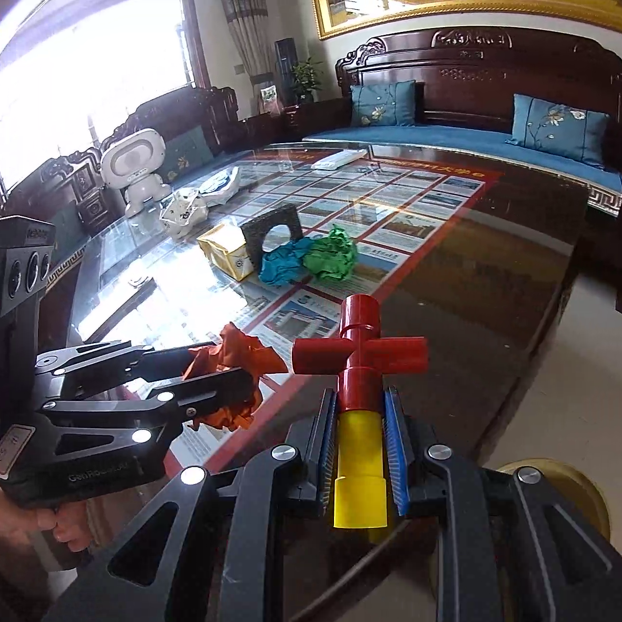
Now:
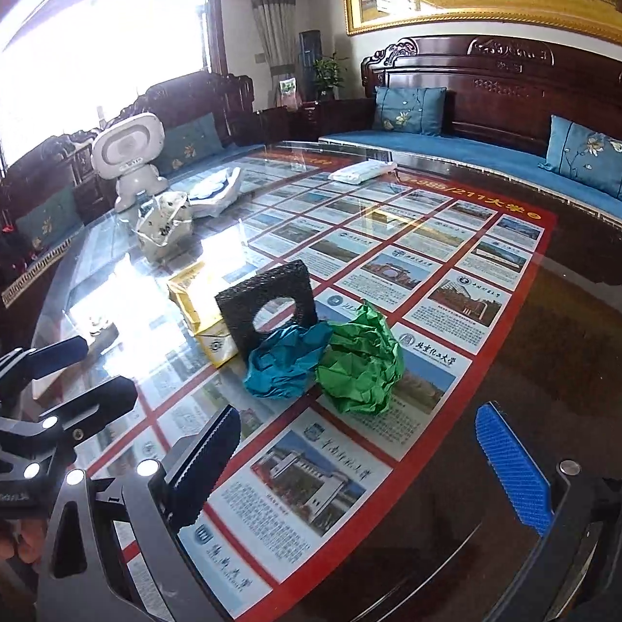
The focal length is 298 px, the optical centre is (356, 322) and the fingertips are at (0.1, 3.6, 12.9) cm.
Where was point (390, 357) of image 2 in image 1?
[349, 249]
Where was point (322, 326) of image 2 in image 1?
[306, 239]
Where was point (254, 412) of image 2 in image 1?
[266, 297]
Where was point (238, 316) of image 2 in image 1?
[254, 239]
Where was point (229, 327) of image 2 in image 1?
[247, 249]
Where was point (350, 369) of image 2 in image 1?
[325, 257]
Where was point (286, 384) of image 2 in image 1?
[286, 270]
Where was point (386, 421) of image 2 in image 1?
[350, 288]
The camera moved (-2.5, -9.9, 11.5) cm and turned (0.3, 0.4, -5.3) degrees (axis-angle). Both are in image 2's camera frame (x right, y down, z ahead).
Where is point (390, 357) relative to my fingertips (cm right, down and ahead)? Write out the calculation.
Match in image 1: (349, 249)
Lens distortion: small
With the camera's turn undone = (349, 249) rotated by (-0.3, -0.4, 5.3) degrees = (354, 250)
Shift in y = 250 - 357 = -107 px
Pixels from centre = 250 - 322 = -72 px
Depth = (focal length * move down - pixels from centre * move ahead) / shift = (298 * (-9.9) - (-72) * 11.5) / (-107) = (-2950.2 - (-828)) / (-107) = -2122.2 / (-107) = 19.8 cm
Right of the camera = (x - centre x) * depth / focal length = (390 - 356) * 19.8 / 298 = 2.3 cm
Down from the camera = (y - centre y) * depth / focal length = (357 - 322) * 19.8 / 298 = 2.3 cm
From the fingertips = (right, down, depth) - fingertips = (2.3, 2.3, 19.8) - (0.1, 3.6, 12.9) = (2.2, -1.3, 6.9) cm
Between the fingers? no
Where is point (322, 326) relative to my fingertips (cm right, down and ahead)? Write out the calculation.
Match in image 1: (306, 239)
Lens distortion: small
With the camera's turn undone = (306, 239) rotated by (-0.3, -0.4, 5.3) degrees = (312, 236)
Shift in y = 236 - 326 = -90 px
Pixels from centre = 236 - 322 = -86 px
Depth = (focal length * move down - pixels from centre * move ahead) / shift = (298 * (-9.9) - (-86) * 11.5) / (-90) = (-2950.2 - (-989)) / (-90) = -1961.2 / (-90) = 21.8 cm
Right of the camera = (x - centre x) * depth / focal length = (322 - 356) * 21.8 / 298 = -2.5 cm
Down from the camera = (y - centre y) * depth / focal length = (326 - 322) * 21.8 / 298 = 0.3 cm
From the fingertips = (right, down, depth) - fingertips = (-2.5, 0.3, 21.8) - (0.1, 3.6, 12.9) = (-2.6, -3.3, 8.9) cm
Between the fingers? no
